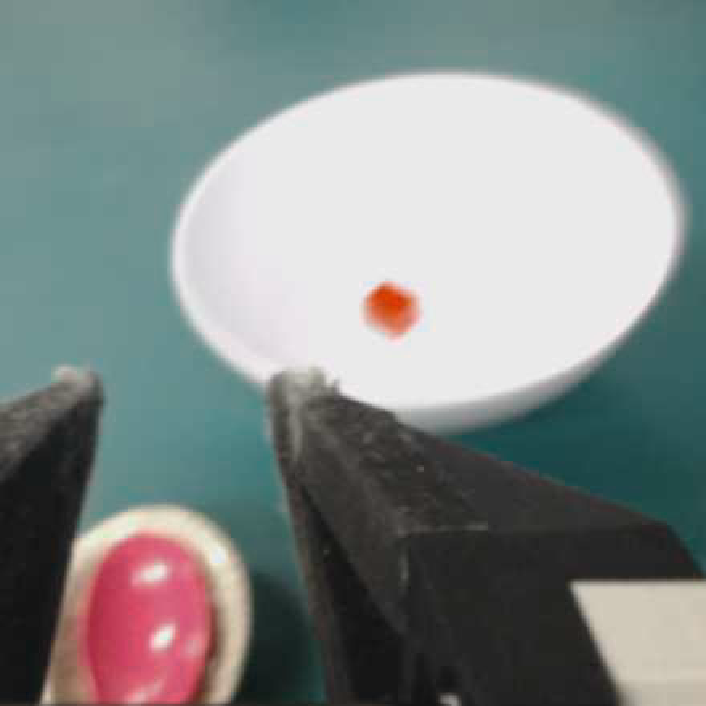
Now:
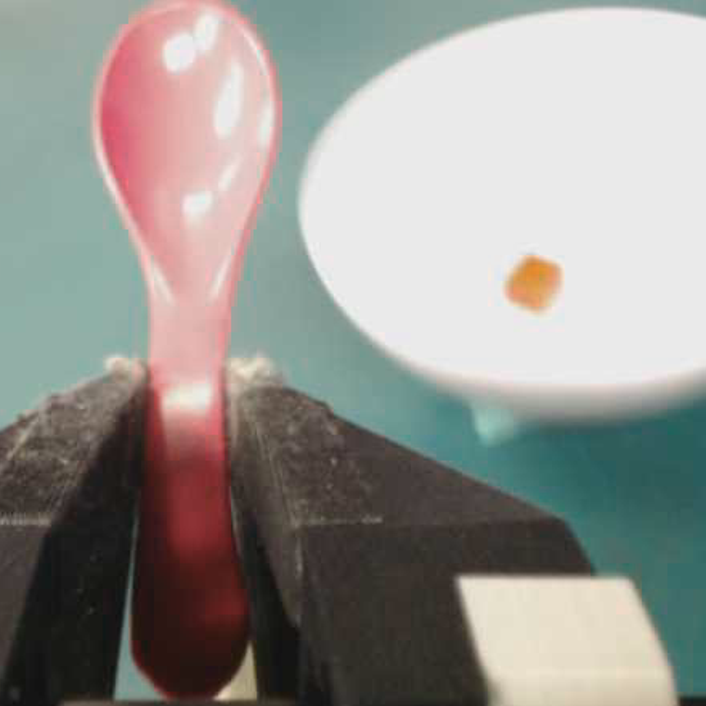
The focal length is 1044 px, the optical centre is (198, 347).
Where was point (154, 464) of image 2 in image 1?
moved
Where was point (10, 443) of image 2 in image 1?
on the gripper
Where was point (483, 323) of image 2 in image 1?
[345, 340]
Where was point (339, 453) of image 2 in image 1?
on the gripper
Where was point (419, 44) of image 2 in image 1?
[353, 64]
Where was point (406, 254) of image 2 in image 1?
[281, 269]
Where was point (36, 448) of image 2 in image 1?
on the gripper
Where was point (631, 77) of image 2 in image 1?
[505, 127]
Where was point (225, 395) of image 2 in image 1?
moved
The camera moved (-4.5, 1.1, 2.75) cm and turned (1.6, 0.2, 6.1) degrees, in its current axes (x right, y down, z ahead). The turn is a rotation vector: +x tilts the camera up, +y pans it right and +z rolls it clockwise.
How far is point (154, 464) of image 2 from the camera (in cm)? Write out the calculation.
Match in image 1: it moved, so can't triangulate
Depth by eye ≈ 13.8 cm
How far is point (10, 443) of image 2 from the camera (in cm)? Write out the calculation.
Match in image 1: it moves with the camera, so can't triangulate
Depth by eye ≈ 11.4 cm
